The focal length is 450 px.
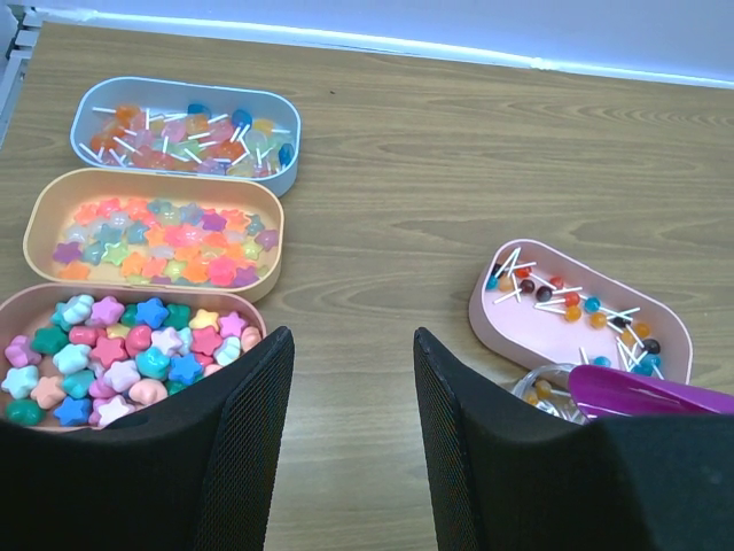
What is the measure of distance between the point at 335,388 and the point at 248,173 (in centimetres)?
20.9

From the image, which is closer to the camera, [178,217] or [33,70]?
[178,217]

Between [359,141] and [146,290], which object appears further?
[359,141]

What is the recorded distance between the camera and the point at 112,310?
1.075 ft

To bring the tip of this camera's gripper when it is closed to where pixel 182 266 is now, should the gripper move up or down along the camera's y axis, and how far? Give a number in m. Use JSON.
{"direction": "up", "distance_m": 0.030}

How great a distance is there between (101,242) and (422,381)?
13.74 inches

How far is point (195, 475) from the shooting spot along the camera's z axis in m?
0.069

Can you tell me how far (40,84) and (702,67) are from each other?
0.800 metres

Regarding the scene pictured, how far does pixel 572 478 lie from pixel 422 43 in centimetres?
59.9

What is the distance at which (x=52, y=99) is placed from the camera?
1.429 feet

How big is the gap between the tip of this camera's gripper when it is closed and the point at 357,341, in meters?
0.238

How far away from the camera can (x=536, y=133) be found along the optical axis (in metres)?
0.517

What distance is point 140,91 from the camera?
41.2 cm

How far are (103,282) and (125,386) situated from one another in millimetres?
80

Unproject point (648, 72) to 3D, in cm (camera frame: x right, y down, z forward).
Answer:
(37.4, -27.9, 59.6)

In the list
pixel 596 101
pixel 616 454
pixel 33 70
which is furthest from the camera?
pixel 596 101

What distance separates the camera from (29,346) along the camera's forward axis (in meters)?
0.325

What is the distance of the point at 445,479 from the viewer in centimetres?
9.1

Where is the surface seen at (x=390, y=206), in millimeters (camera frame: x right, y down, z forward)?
(20, -74, 445)

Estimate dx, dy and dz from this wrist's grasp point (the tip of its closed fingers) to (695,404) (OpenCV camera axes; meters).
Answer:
(0.192, 0.052, 0.104)

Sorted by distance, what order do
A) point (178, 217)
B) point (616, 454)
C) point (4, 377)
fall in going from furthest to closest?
point (178, 217) → point (4, 377) → point (616, 454)

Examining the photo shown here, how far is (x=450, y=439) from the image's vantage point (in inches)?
3.32

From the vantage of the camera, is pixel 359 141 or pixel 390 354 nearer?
pixel 390 354

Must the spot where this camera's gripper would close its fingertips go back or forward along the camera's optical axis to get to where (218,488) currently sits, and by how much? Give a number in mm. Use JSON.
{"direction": "back", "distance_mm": 71}

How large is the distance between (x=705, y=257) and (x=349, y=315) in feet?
1.304

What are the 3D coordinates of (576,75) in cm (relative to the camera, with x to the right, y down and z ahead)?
(26.4, -26.3, 56.9)

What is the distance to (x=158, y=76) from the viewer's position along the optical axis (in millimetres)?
467
